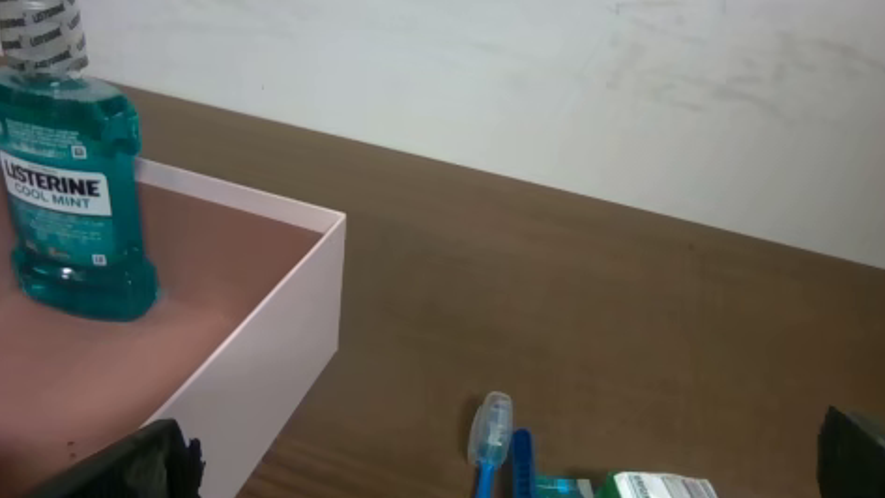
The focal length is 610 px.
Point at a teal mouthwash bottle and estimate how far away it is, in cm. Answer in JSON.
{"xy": [57, 117], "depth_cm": 28.4}
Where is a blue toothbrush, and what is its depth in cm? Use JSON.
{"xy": [493, 418], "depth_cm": 31.0}
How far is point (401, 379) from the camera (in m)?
0.35
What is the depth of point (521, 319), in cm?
42.8
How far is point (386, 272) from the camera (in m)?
0.45
